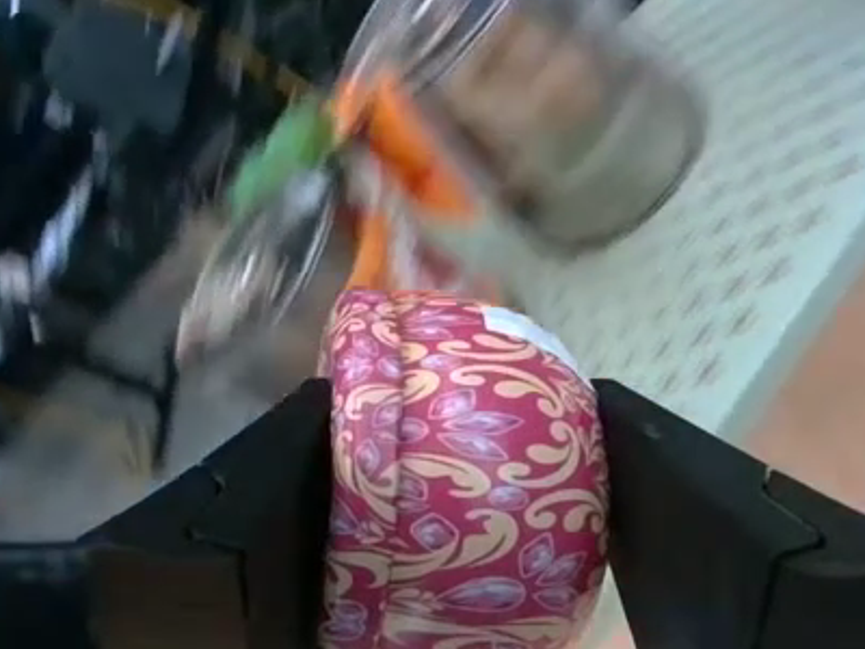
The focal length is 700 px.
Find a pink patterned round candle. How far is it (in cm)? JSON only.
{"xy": [470, 468], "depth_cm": 8.3}
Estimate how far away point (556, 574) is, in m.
0.08
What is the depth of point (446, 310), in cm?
10.4
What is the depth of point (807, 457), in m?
0.28
